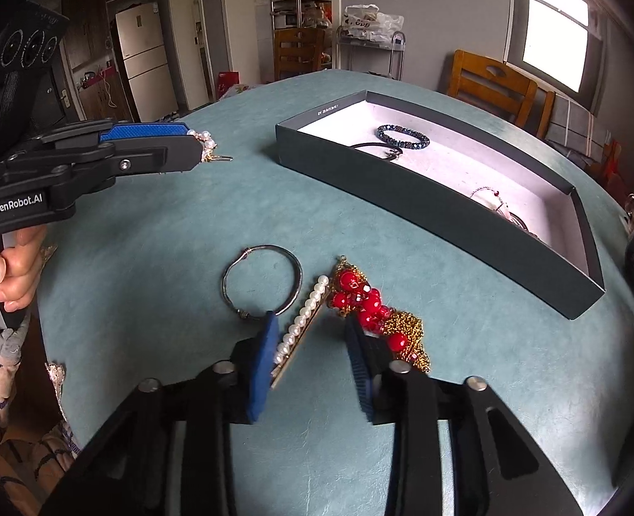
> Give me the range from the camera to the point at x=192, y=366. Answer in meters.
Along the camera's viewing axis, the point at x=192, y=366 is 0.113 m out.
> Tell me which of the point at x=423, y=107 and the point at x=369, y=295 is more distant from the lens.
For the point at x=423, y=107 versus the point at x=369, y=295, the deeper object is the point at x=423, y=107.
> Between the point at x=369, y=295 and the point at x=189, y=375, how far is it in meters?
Going straight from the point at x=189, y=375 to the point at x=369, y=295 covers 0.103 m.
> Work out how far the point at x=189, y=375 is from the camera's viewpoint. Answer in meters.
The point at x=189, y=375 appears at a camera distance of 0.110 m.
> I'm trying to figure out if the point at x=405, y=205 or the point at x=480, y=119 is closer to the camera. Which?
The nearer to the camera, of the point at x=405, y=205 and the point at x=480, y=119, is the point at x=405, y=205.
